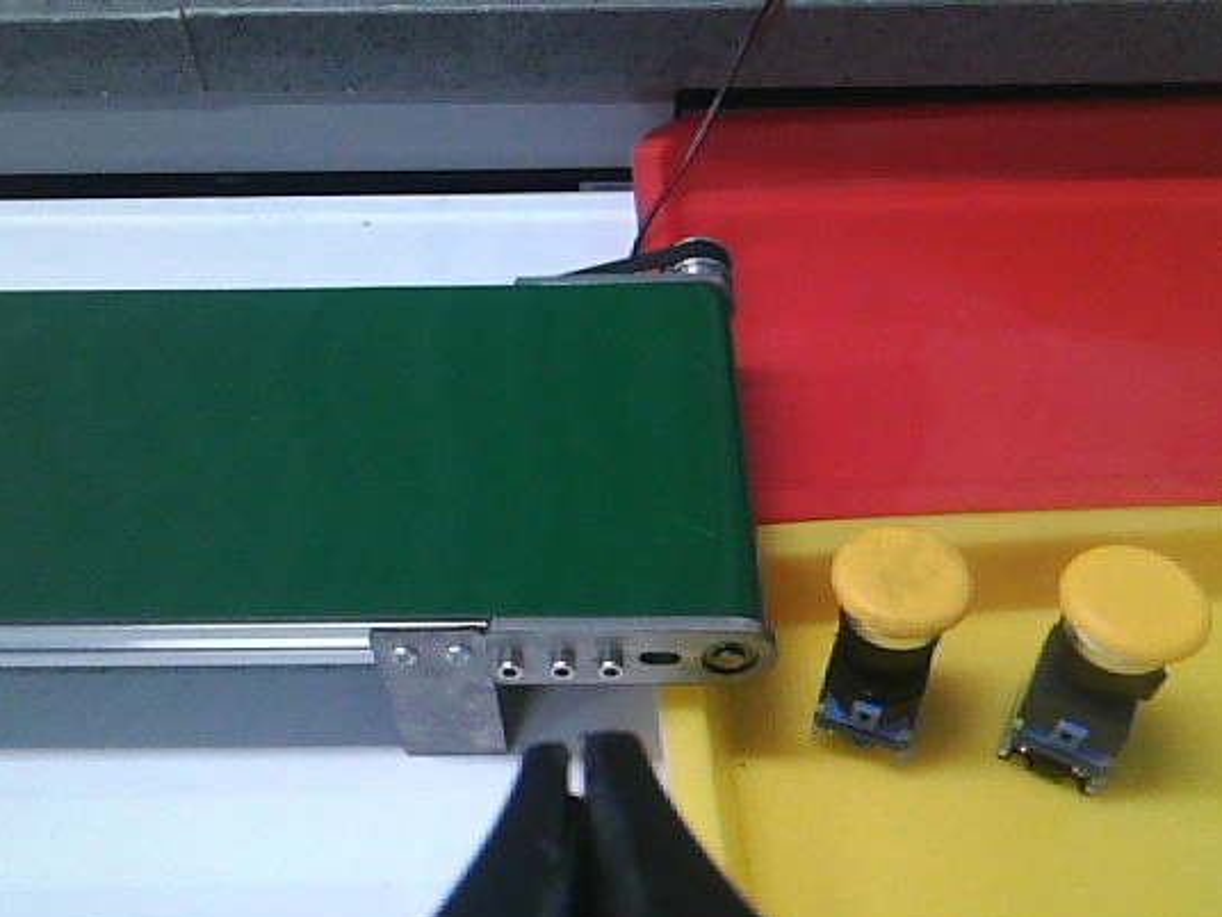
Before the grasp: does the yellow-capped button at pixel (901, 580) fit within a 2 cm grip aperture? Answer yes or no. No
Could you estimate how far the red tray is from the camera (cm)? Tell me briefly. Roughly 49.5 cm.
